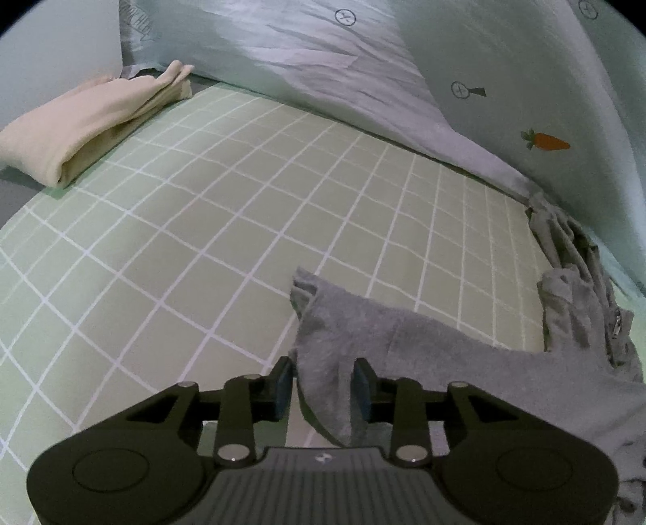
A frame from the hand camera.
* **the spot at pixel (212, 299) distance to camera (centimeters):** 18.4
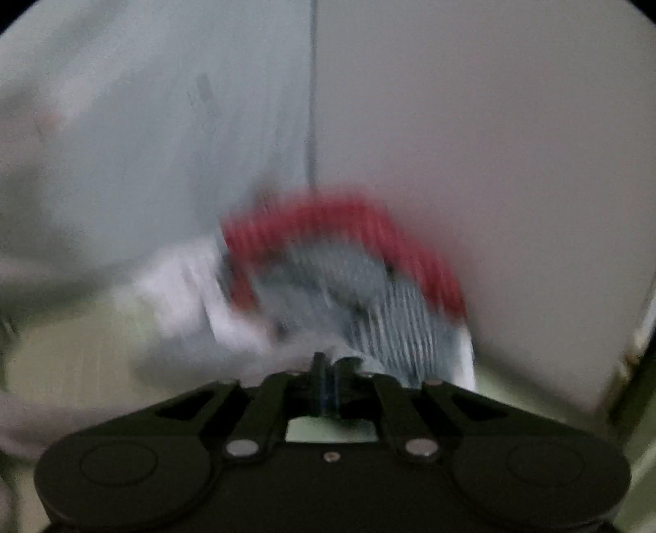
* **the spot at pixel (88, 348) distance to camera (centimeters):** 40.1
